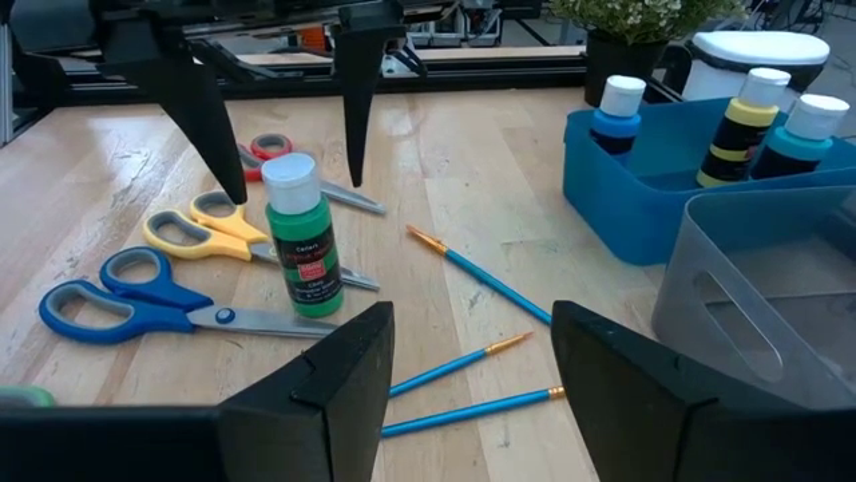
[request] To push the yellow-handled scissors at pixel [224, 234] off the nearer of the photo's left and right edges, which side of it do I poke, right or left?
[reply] right
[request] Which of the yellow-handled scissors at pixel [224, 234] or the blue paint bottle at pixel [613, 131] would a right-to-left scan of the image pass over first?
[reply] the blue paint bottle
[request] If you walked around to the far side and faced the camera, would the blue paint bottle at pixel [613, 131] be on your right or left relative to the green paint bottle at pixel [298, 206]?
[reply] left
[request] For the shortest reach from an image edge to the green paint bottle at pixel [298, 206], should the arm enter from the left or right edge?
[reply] left
